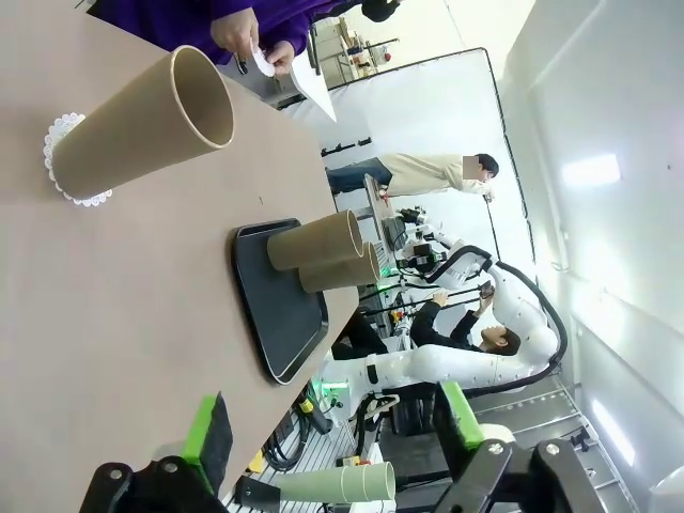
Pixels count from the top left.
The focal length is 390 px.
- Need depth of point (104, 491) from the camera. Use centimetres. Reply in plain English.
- The range from the camera to point (104, 491) is 7.5 centimetres.
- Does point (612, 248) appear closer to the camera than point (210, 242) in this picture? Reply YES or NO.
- NO
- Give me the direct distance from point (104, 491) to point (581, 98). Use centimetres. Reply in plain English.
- The real-world distance between point (104, 491) and point (581, 98) is approximately 357.6 centimetres.
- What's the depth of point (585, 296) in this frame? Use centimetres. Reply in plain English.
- The scene depth at point (585, 296) is 309.1 centimetres.
